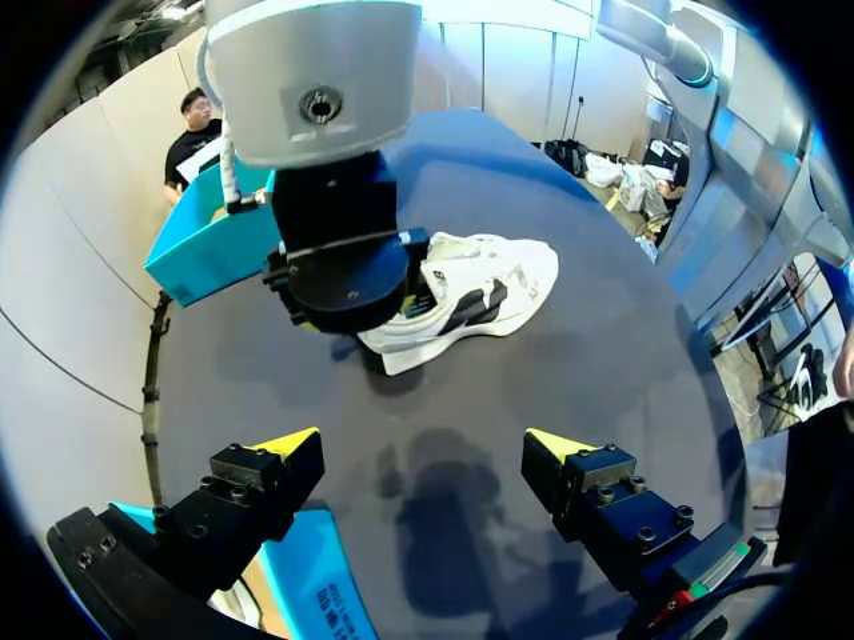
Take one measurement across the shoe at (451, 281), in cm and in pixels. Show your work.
True size ~ 12.2 cm
Edges: (435, 235), (470, 334)
Size in the image = sqrt((470 - 435)**2 + (334 - 235)**2) = 105 px
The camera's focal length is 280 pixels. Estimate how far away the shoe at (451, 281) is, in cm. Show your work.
Depth = focal length * true size / size in the image = 280 * 12.2 / 105 = 32.5 cm
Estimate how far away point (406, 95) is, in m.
0.092
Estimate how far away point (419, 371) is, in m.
0.343
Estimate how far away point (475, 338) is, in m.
0.360
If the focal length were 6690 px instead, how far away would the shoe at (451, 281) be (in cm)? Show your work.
Depth = focal length * true size / size in the image = 6690 * 12.2 / 105 = 777.3 cm
